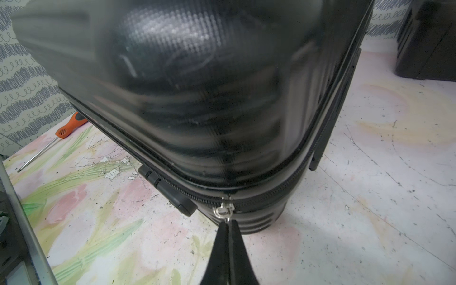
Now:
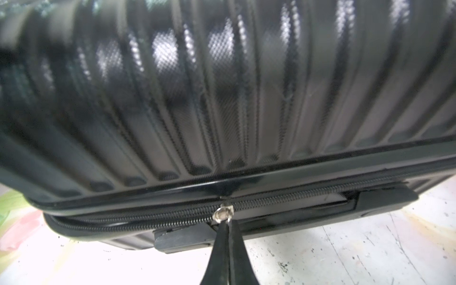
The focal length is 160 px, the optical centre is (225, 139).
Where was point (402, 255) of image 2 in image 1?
[353, 147]
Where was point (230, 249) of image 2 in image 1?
on the gripper
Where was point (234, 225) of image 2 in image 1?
on the gripper
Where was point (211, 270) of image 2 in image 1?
on the gripper
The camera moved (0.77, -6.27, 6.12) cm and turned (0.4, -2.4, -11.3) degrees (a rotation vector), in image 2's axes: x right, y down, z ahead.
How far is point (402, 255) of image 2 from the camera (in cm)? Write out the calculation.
In image 1: (353, 147)
Lens distortion: small, but non-square pixels can throw off triangulation
Depth by eye ≈ 16.8 cm
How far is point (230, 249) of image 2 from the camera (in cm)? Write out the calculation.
In image 1: it moves with the camera, so can't triangulate
Depth by eye ≈ 7.2 cm
